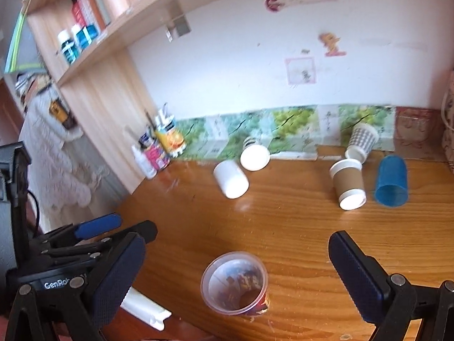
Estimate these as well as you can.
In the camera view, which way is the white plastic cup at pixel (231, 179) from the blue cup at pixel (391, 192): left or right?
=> left
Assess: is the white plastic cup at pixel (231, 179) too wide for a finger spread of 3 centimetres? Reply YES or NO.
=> YES
